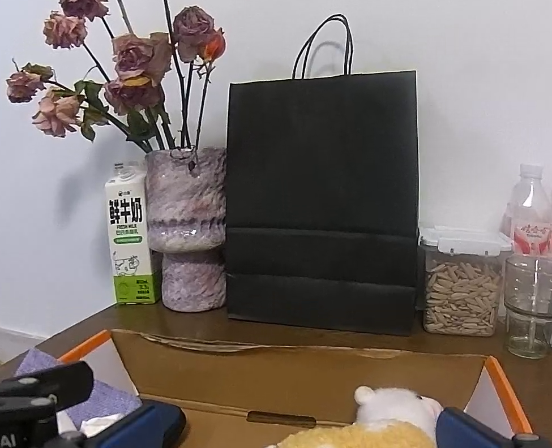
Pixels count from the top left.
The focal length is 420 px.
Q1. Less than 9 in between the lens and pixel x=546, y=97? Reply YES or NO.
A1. NO.

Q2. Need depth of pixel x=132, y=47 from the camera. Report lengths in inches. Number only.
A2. 18.5

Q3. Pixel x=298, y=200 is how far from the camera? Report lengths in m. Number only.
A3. 0.541

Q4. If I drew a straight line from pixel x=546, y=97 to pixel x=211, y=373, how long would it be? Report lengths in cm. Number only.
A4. 57.5

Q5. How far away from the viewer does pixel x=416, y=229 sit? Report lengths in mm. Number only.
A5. 486

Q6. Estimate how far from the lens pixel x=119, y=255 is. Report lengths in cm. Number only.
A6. 66.2

